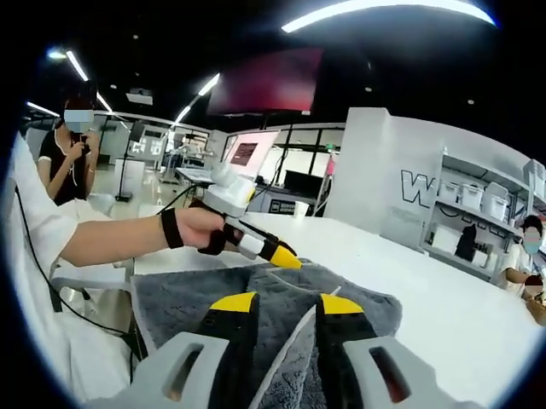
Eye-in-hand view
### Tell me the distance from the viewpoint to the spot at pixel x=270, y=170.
Roughly 4.99 m from the viewpoint.

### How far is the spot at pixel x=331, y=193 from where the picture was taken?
2.90 m from the camera.

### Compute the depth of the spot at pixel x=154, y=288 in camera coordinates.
It's about 0.17 m away.

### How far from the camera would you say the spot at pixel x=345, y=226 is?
About 1.07 m.

